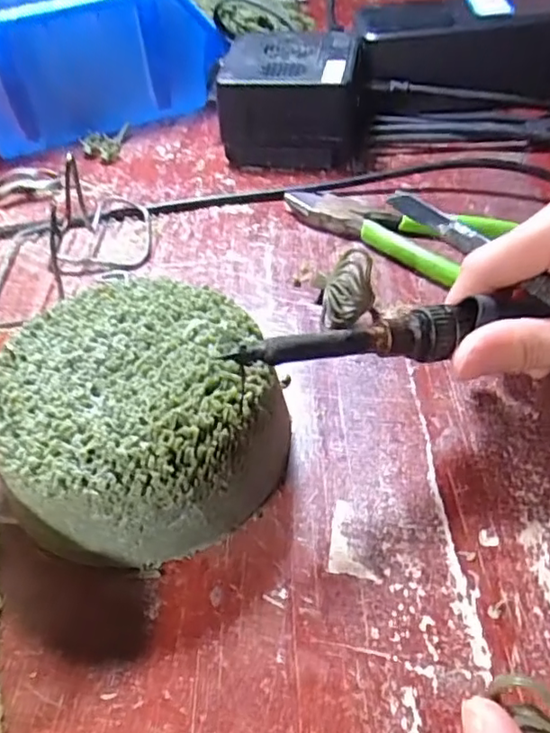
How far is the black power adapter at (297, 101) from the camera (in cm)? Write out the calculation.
Endpoints: (216, 101), (359, 101)
True size ≈ 8.6 cm
Size in pixels = 359 − 216 = 143 px
Focal length ≈ 590 px
Distance = focal length × true size ÷ size in pixels = 590 × 8.6 ÷ 143 = 35.5 cm
